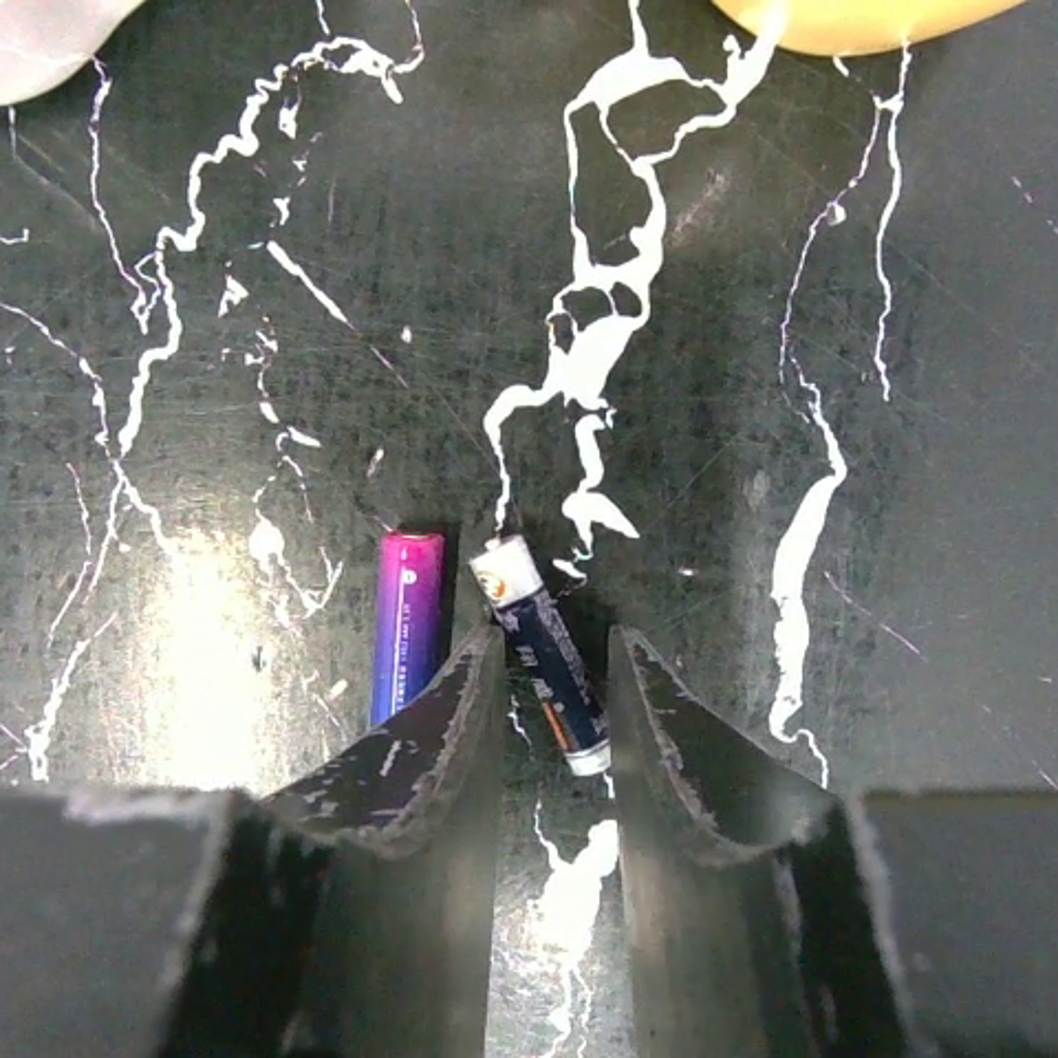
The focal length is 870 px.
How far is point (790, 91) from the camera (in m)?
0.14
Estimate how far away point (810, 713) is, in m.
0.16
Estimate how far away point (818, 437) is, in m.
0.15
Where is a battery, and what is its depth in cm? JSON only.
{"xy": [505, 571], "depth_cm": 14.6}
